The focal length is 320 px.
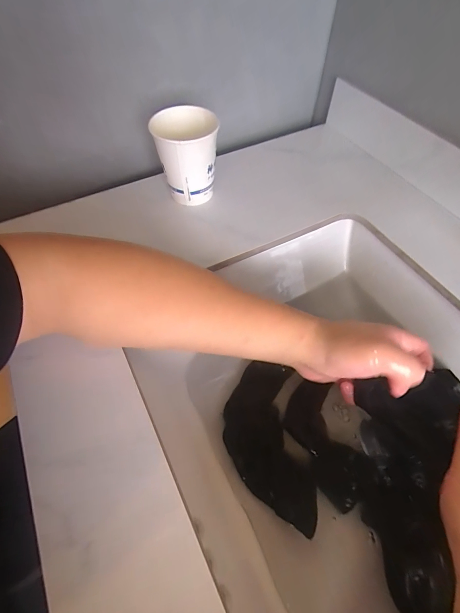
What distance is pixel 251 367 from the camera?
0.375 m

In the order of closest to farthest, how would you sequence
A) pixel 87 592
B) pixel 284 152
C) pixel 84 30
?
pixel 87 592 < pixel 84 30 < pixel 284 152

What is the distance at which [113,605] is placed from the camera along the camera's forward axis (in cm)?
18.6

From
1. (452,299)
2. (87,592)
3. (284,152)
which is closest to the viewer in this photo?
(87,592)

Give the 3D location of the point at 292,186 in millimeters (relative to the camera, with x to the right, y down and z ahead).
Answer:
(84, -162, 432)

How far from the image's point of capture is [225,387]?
1.145 ft

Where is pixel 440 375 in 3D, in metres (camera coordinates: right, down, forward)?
(0.225, 0.073, 0.339)

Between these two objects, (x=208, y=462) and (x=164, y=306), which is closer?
(x=164, y=306)

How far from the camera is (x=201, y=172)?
0.345m

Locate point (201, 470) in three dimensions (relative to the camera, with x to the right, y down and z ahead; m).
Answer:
(-0.024, 0.142, 0.275)

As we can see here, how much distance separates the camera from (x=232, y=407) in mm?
337

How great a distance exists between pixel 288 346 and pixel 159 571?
177mm

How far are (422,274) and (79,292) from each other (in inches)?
12.91

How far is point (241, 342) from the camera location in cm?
26.9

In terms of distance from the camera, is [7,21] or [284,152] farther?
[284,152]

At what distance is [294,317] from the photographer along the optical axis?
282mm

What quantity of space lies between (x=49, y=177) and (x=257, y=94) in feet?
1.160

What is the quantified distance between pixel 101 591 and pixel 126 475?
0.203 ft

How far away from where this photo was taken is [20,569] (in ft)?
1.311

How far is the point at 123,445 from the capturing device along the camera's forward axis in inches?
9.43

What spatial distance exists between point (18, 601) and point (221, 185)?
566mm

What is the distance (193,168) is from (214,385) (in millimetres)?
233

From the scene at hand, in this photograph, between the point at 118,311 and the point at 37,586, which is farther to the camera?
the point at 37,586
